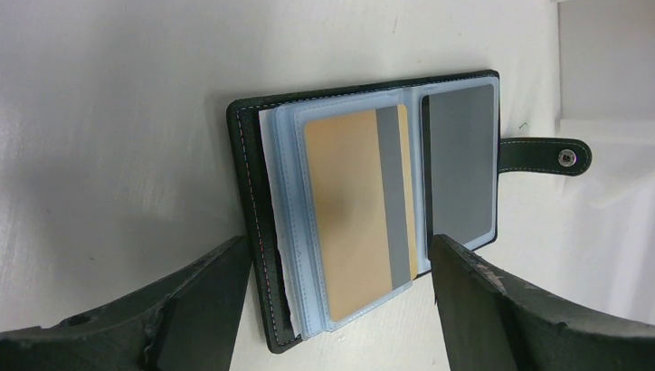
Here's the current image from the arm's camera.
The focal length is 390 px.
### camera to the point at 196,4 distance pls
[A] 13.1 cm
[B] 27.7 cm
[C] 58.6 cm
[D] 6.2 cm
[A]

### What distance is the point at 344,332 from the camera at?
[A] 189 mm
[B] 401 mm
[A]

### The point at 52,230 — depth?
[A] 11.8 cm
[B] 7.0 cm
[A]

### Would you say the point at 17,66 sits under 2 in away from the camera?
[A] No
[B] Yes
[A]

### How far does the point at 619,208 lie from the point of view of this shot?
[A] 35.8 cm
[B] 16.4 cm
[A]

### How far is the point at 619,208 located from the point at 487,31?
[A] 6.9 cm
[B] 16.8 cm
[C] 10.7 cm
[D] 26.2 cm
[D]

